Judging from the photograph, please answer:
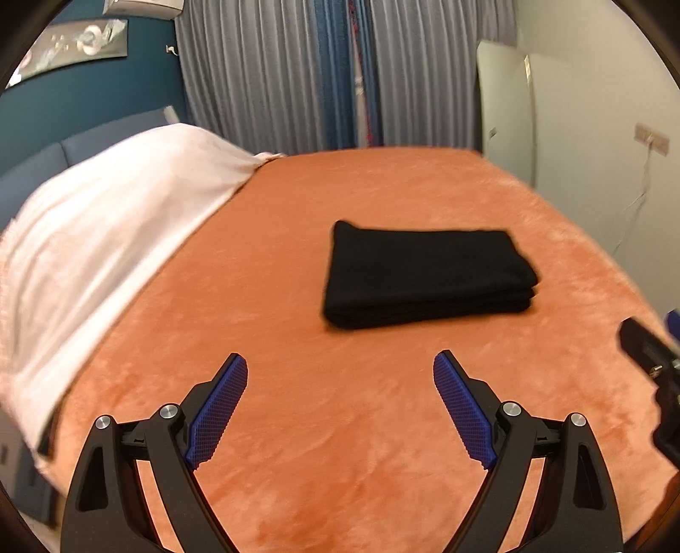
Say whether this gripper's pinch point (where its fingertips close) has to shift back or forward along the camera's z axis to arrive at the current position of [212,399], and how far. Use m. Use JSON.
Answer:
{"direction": "back", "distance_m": 0.049}

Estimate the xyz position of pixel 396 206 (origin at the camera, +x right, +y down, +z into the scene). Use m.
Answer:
(0.154, -0.228, 0.714)

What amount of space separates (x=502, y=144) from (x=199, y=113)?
9.634 feet

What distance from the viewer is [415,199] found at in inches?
29.38

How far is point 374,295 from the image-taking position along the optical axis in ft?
1.244

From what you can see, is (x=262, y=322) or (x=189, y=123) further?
(x=189, y=123)

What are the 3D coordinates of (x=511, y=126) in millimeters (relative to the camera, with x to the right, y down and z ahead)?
(1654, -1568, 1847)

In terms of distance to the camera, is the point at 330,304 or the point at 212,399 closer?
the point at 212,399

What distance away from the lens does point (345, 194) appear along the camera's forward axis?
834mm

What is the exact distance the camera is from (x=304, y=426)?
269mm

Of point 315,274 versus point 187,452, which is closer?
point 187,452

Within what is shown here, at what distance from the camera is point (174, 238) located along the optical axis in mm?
660

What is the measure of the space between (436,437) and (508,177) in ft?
3.765

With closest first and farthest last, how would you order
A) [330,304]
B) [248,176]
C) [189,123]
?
[330,304], [248,176], [189,123]

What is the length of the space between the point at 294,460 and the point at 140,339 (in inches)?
14.96

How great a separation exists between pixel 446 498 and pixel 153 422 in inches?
10.13

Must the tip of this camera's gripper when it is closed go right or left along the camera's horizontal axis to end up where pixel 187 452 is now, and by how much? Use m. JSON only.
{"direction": "left", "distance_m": 0.046}

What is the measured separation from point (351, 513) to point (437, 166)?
122.6cm

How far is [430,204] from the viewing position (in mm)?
709

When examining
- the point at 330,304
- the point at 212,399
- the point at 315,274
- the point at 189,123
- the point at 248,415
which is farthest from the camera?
the point at 189,123

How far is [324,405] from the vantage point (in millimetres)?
289

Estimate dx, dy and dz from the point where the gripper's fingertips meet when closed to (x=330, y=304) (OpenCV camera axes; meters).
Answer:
(-0.014, -0.011, 0.239)

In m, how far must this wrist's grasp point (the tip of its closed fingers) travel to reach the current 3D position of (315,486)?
0.183

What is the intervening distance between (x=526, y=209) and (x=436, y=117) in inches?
56.14

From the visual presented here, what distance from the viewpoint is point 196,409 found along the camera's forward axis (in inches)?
2.98

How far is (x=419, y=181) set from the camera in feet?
2.930

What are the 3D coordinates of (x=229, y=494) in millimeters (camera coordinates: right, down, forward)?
(-118, 218, 199)
